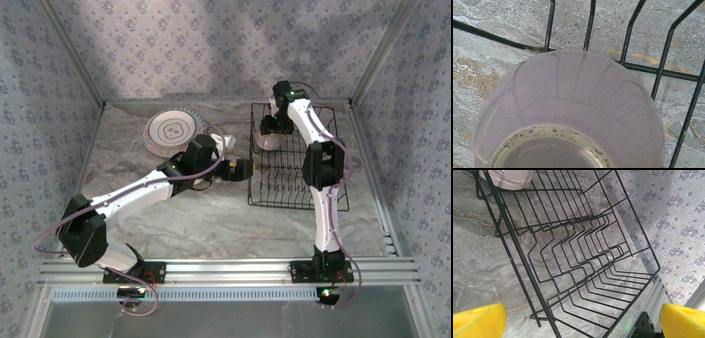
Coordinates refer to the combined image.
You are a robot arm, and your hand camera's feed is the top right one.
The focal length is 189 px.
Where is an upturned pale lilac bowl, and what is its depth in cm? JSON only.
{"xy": [570, 117], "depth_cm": 6.8}
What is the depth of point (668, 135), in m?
0.151
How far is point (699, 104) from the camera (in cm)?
14.3
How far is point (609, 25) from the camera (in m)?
0.140
